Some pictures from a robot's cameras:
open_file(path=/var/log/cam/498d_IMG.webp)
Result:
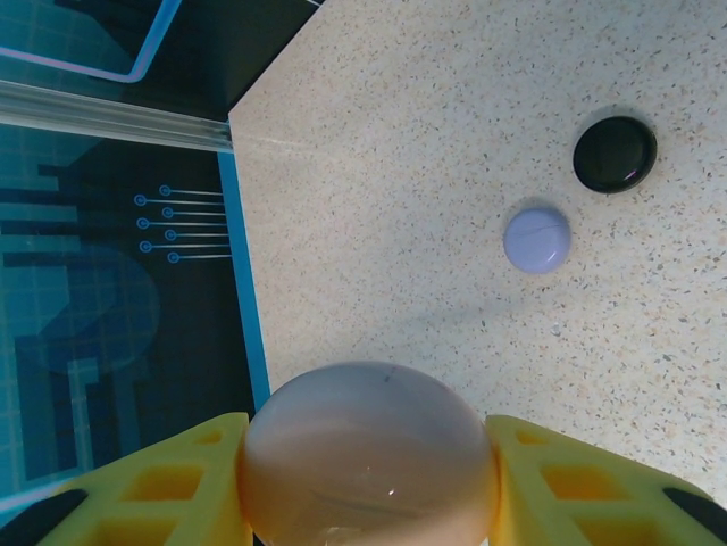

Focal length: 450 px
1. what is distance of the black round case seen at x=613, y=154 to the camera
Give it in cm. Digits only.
28.3
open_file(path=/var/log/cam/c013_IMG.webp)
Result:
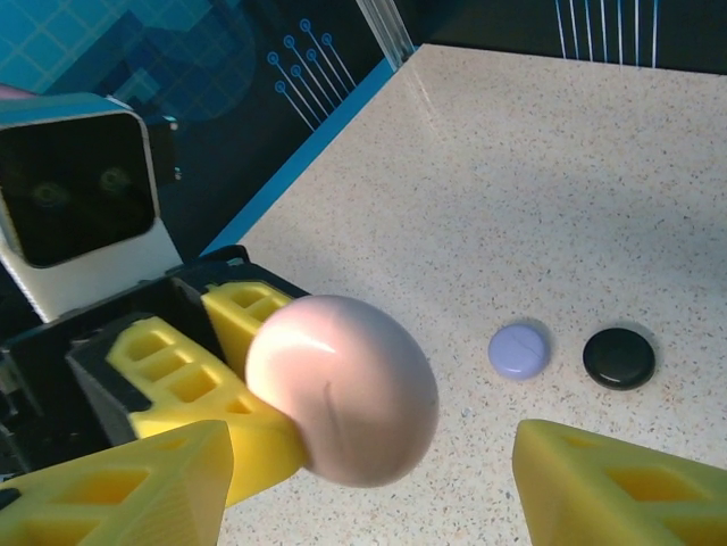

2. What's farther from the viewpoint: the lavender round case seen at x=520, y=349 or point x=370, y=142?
point x=370, y=142
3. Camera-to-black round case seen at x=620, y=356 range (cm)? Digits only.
33.5
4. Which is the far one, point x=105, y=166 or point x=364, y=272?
point x=364, y=272
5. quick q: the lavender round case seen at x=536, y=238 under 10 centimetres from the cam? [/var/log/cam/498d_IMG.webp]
no
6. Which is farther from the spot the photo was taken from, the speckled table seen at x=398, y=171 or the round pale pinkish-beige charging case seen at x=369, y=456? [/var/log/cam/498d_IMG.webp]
speckled table
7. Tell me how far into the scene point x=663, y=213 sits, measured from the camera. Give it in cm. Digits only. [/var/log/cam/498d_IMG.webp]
27.9
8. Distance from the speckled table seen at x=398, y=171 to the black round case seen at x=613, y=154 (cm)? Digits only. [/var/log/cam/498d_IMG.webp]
21.0
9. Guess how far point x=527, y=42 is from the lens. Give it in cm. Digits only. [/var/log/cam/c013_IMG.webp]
58.5
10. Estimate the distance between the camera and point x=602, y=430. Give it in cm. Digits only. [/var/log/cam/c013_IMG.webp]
33.1
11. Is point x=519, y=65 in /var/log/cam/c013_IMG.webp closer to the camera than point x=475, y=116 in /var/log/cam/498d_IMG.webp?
no
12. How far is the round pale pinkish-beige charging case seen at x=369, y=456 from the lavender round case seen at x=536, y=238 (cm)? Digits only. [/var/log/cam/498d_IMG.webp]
28.3
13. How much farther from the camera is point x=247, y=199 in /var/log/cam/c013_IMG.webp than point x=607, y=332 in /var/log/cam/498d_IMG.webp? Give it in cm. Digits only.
45.4
